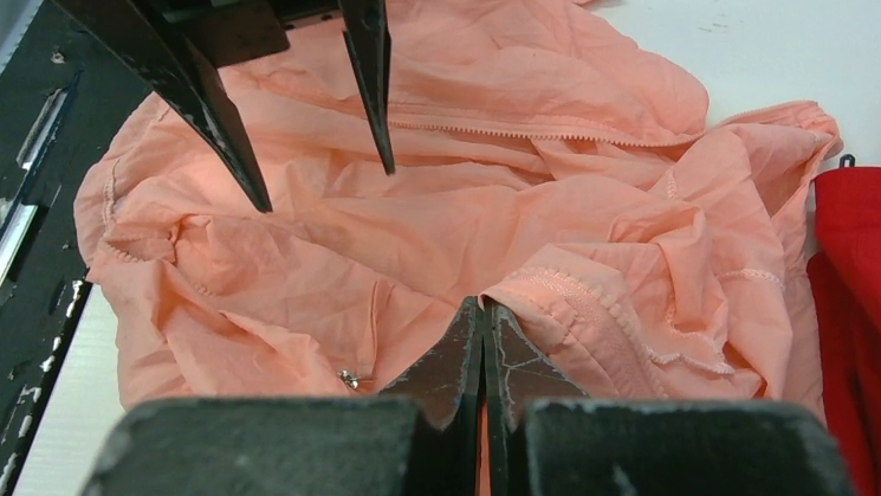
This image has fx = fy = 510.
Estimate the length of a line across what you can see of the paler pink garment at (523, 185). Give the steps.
Physical size: about 48.0 cm
Edge pixels: (86, 180), (807, 189)
Apparent size = sqrt((807 - 86)^2 + (189 - 180)^2) = 721 px
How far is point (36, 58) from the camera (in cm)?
39.2
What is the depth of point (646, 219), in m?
0.260
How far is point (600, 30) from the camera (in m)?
0.381
